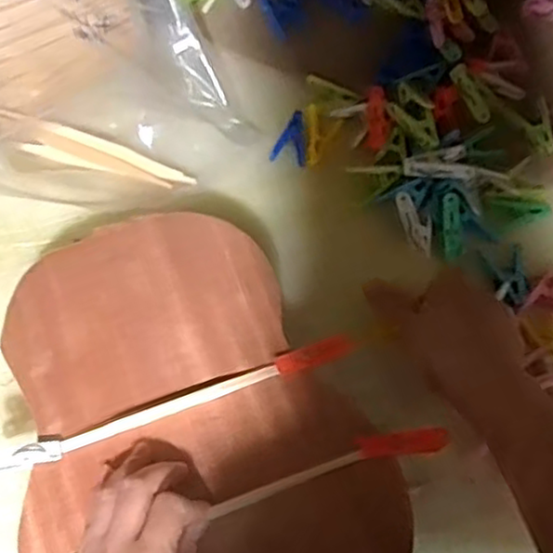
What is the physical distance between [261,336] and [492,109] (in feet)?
1.068

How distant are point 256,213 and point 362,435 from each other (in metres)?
0.228

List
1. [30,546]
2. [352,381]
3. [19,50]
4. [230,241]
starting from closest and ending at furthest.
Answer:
[30,546] < [230,241] < [352,381] < [19,50]

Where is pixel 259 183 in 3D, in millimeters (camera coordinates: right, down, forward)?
(-16, -79, 617)

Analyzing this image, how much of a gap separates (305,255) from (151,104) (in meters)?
0.183

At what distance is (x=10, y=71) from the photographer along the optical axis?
24.88 inches

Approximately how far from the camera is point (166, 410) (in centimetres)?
47.2

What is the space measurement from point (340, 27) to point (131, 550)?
530 mm

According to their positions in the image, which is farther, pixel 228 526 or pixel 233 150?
pixel 233 150

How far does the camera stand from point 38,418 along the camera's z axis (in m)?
0.456

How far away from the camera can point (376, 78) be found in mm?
677

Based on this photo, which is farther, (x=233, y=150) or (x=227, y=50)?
(x=227, y=50)

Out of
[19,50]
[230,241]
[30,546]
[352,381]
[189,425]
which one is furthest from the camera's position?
[19,50]

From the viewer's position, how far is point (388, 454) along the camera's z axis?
1.493 ft

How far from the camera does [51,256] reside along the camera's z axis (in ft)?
1.645

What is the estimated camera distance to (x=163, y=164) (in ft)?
1.978

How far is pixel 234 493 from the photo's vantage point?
449mm

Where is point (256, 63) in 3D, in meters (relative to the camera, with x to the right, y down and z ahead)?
(-0.022, -0.198, 0.680)

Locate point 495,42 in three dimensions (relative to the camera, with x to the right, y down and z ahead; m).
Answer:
(0.201, -0.215, 0.700)

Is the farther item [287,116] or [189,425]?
[287,116]

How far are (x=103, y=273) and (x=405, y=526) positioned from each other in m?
0.270

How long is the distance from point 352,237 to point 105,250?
216 mm

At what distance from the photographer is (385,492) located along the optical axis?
0.447 m
